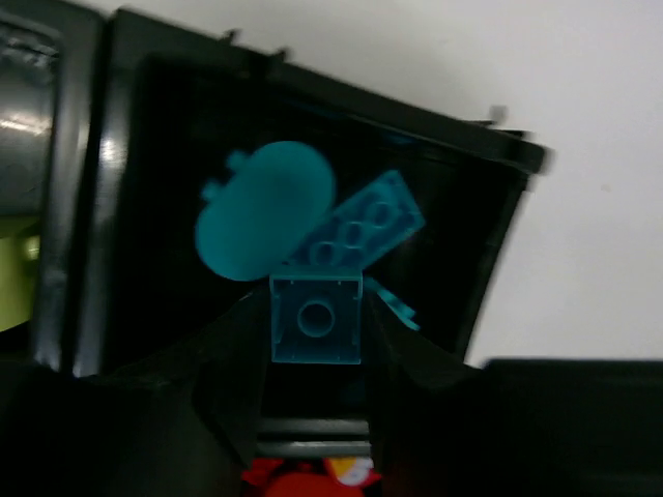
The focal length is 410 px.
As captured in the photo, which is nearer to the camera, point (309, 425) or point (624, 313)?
point (309, 425)

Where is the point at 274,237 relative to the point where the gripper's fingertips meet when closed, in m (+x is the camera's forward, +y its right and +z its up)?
(0.022, -0.018, 0.023)

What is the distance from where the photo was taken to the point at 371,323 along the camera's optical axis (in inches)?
4.26

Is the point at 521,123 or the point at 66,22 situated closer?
the point at 66,22

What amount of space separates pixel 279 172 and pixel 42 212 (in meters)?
0.082

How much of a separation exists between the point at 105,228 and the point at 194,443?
7.4 cm

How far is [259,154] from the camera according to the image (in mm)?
160

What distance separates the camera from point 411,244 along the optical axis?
22.1cm

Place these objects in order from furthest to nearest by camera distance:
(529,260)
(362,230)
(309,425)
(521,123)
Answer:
(529,260) → (521,123) → (362,230) → (309,425)

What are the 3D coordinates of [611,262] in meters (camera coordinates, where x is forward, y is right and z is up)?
(0.286, 0.199, -0.007)

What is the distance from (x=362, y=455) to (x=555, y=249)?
0.191 metres

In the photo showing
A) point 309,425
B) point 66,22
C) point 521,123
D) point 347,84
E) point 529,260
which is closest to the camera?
point 66,22

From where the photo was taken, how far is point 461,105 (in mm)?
220

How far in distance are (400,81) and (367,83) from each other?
18 mm

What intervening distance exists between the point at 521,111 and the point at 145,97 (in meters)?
0.204

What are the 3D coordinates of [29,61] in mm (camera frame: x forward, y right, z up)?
(156, -117, 74)

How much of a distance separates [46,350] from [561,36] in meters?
0.282

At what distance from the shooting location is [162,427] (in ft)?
0.177

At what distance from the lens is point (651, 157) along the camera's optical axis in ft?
0.886

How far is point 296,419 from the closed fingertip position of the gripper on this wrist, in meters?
0.050

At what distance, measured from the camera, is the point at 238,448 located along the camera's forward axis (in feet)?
0.315

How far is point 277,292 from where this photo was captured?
134mm

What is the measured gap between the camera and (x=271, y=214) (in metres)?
0.169

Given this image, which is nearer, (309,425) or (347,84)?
(347,84)

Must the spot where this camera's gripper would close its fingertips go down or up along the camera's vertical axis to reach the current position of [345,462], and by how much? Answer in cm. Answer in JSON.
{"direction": "down", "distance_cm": 9.7}

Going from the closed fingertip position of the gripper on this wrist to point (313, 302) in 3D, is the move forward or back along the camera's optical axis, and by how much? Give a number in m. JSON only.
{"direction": "back", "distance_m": 0.018}

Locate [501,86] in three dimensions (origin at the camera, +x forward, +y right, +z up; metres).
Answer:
(0.224, 0.094, 0.092)
